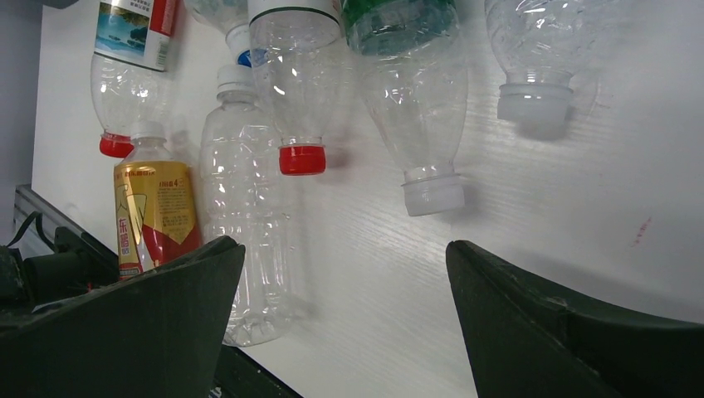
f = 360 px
In reality, the red cap at <301, 158> is 0.8 in wide.
From the viewpoint of this photo, the white cap at <432, 195> is 7.6 in away.
The distance separating the red cap at <301, 158> and the white cap at <432, 195> is roughly 3.7 in.
End to end, the red cap at <301, 158> spans about 1.3 in.
